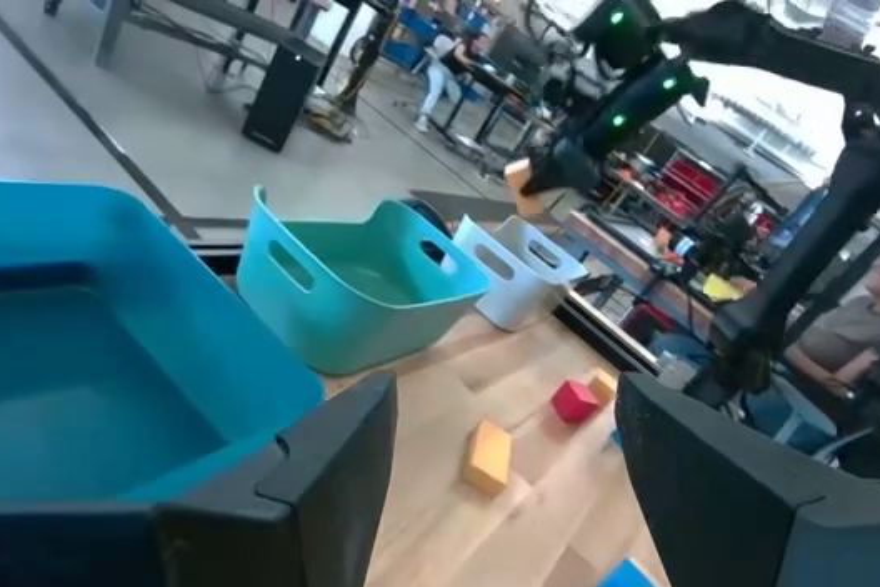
If the gripper moves 20 inches in the direction it points, is it still short of the orange block at column 487, row 461, or not?
=> no
how should u move the fingers to reach the red block at column 575, row 406 (side, height, depth)
In inches, please. Reply in plain English.
=> Using the gripper's own axes, the move from the fingertips to the red block at column 575, row 406 is 3.7 inches right, 8.6 inches down and 14.5 inches forward.
Relative to the claw's center line in the wrist camera, how far up or down is the orange block at column 487, row 461? In inches, please. Reply in plain English.
=> The tool-frame vertical offset from the gripper line to the orange block at column 487, row 461 comes out to 7.1 inches down.
